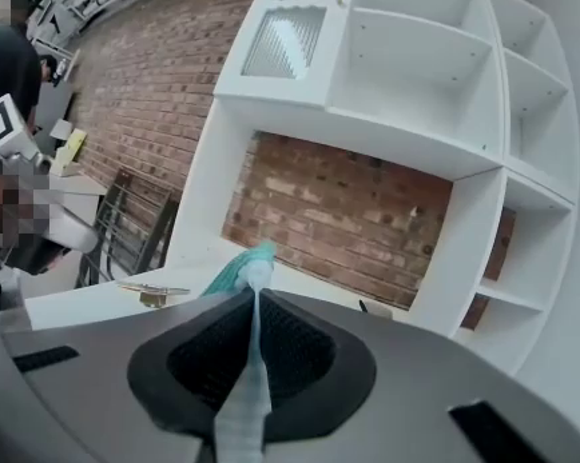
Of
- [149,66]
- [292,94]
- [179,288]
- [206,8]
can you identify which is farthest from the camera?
[149,66]

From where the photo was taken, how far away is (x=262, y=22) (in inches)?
14.59

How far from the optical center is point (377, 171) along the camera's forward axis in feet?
2.159

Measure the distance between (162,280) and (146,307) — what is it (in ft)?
0.382

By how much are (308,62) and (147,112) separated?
1046mm

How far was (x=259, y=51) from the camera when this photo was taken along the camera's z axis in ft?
1.267

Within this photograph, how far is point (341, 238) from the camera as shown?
2.335 ft

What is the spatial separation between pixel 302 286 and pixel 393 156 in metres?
0.483

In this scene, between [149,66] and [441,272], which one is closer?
[441,272]

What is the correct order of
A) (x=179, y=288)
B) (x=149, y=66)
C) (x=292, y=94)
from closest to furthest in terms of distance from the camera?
(x=292, y=94) < (x=179, y=288) < (x=149, y=66)

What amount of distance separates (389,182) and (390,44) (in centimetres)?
43.5

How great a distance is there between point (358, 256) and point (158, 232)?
0.803 metres

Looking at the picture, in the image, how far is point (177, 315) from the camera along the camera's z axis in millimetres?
76

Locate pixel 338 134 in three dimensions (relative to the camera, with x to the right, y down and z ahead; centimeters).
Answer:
(13.7, -25.5, 49.7)

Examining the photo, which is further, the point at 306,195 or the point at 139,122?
the point at 139,122

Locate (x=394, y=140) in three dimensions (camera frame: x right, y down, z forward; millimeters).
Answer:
(251, -201, 420)

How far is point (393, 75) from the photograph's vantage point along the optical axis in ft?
1.731

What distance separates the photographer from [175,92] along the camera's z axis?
804 millimetres

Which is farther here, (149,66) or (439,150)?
(149,66)

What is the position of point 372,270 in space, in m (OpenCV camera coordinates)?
(0.285, 0.139, 0.701)

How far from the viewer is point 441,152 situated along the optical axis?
1.280 ft

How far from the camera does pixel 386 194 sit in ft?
2.168

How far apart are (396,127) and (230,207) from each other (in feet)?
2.115
